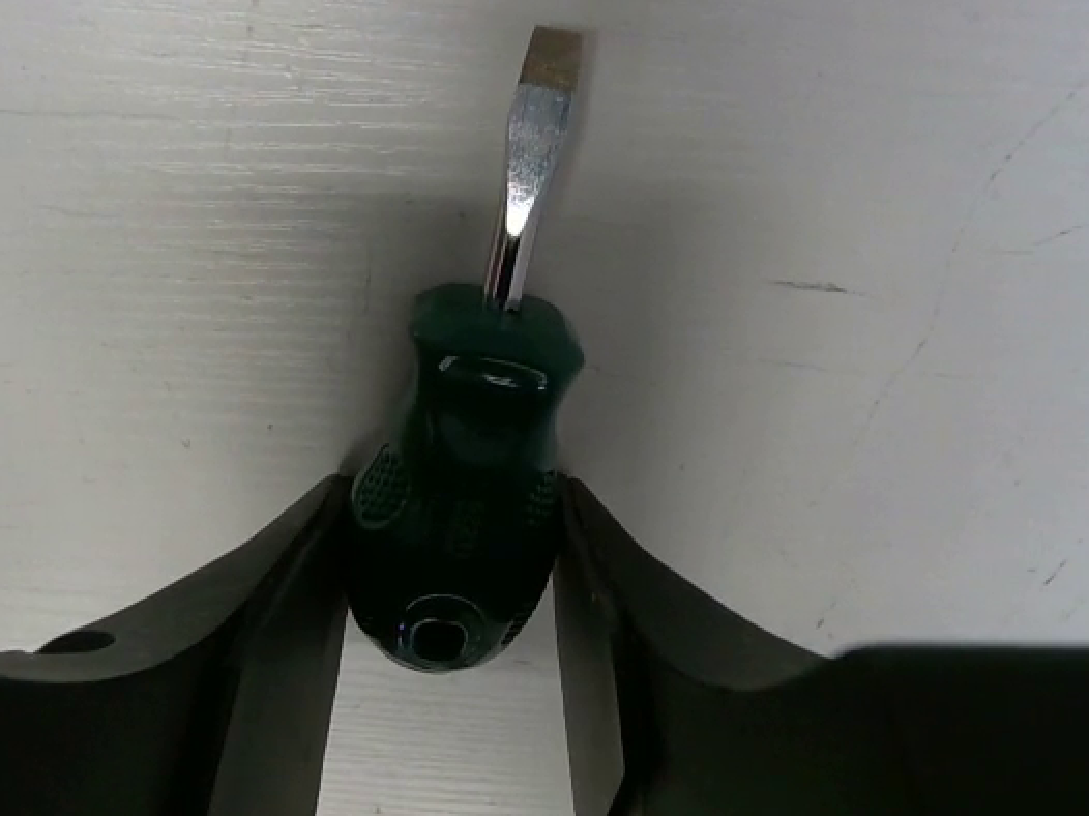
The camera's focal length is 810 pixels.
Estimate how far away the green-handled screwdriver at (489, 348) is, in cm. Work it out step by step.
True span: about 2.5 cm
Edges: (413, 339), (583, 361)
Span in pixels = sqrt((583 - 413)^2 + (361 - 339)^2) = 171 px
Depth = focal length * true span / span in pixels = 810 * 2.5 / 171 = 11.8 cm
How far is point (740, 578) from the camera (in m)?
0.16
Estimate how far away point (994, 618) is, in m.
0.17
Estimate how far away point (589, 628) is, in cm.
9.2
